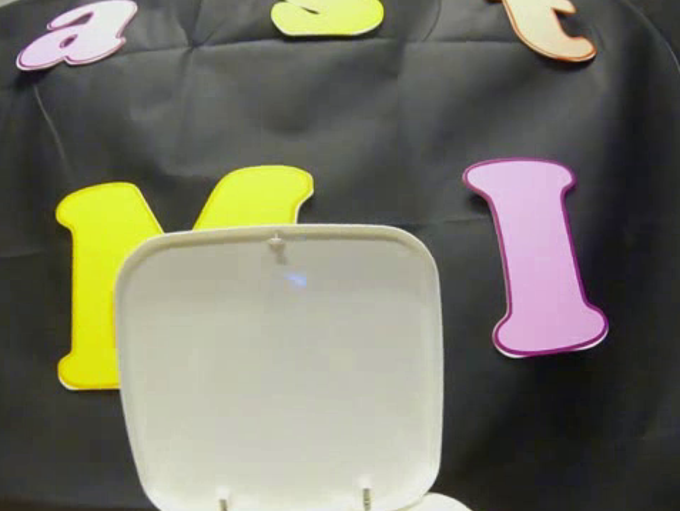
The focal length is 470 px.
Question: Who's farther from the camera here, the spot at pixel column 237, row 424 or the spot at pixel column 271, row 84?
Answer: spot at pixel column 271, row 84

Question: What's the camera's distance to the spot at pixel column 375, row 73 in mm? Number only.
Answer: 671

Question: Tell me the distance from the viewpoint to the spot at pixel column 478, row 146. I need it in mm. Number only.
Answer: 643

